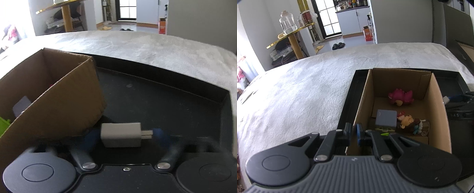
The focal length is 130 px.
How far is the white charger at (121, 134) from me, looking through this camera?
From the lens, the white charger at (121, 134) is about 0.134 m away.
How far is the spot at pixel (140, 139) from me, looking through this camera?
From the lens, the spot at pixel (140, 139) is about 0.136 m away.
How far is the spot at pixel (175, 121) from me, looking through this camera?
From the lens, the spot at pixel (175, 121) is about 0.174 m away.
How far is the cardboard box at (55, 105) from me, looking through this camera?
From the lens, the cardboard box at (55, 105) is about 0.109 m away.
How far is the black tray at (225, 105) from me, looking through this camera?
From the lens, the black tray at (225, 105) is about 0.153 m away.
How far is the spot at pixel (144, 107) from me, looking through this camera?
From the lens, the spot at pixel (144, 107) is about 0.202 m away.
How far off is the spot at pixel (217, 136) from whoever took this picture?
The spot at pixel (217, 136) is at a depth of 0.140 m.
